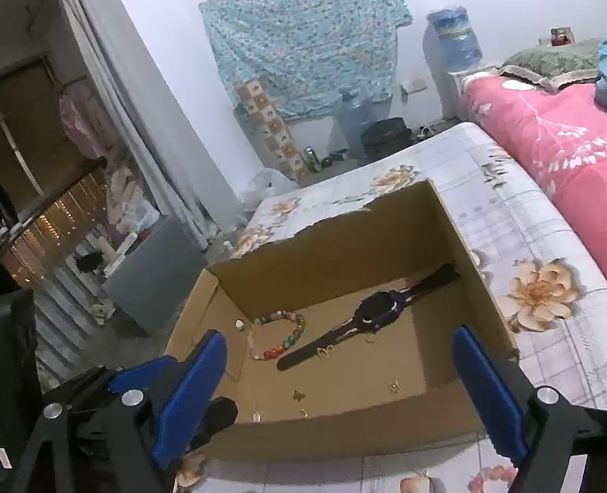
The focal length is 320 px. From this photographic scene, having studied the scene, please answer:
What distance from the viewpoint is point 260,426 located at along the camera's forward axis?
184 mm

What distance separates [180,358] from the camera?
304mm

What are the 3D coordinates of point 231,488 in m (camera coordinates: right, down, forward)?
(-0.083, 0.250, 0.255)

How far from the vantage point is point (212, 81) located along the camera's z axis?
1922 mm

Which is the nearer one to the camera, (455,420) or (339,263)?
(455,420)

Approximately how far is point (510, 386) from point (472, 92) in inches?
33.03

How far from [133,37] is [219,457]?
2.01 m

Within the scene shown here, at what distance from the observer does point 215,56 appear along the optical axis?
1923 mm

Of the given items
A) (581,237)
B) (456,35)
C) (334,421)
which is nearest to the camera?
(334,421)

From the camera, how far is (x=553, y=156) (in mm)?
341

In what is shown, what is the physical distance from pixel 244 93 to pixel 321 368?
1976 mm

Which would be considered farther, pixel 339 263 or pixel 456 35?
pixel 456 35

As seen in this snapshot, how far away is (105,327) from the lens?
2.02 m

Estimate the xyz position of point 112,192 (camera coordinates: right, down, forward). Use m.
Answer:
(-1.350, -0.374, 1.929)

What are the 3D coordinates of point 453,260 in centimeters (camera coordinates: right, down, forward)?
(17.4, 1.6, 34.2)

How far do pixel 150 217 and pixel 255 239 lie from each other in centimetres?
127.9

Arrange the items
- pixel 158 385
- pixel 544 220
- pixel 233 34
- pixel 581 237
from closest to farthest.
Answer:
pixel 158 385, pixel 581 237, pixel 544 220, pixel 233 34

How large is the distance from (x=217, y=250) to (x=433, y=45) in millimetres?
1890

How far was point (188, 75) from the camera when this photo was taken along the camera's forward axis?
170.7 centimetres

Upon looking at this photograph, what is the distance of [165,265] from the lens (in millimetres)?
1605

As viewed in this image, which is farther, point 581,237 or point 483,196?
point 483,196

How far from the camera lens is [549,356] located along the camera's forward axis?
0.20 m

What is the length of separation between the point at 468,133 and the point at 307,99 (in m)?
1.67
